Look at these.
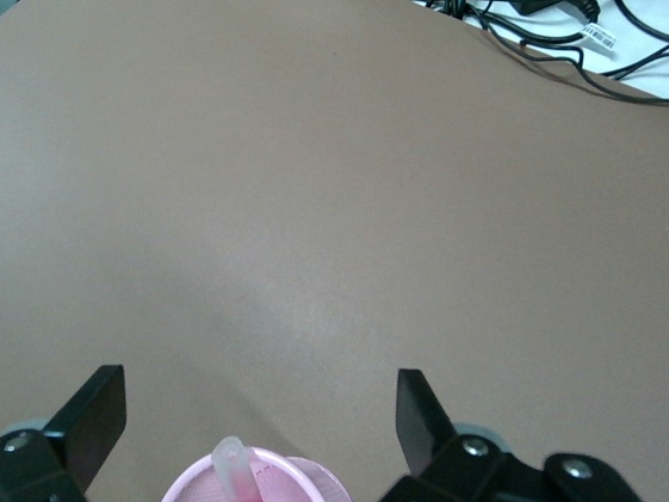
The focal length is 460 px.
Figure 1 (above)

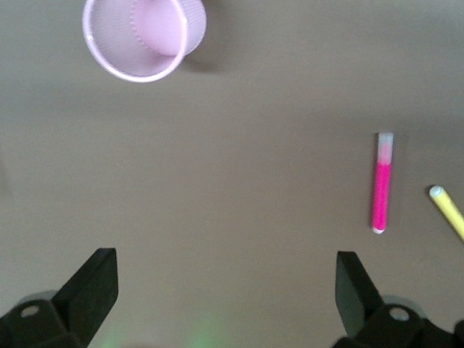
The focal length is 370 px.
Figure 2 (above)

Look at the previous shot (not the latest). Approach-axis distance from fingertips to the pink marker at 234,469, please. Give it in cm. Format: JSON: {"result_cm": 3.8}
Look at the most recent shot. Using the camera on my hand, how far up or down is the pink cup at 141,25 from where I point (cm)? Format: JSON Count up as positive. {"up_cm": 15.6}
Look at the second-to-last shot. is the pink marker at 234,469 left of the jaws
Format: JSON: {"result": true}
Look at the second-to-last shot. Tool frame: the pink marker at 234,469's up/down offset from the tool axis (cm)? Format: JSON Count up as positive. {"up_cm": -5.3}
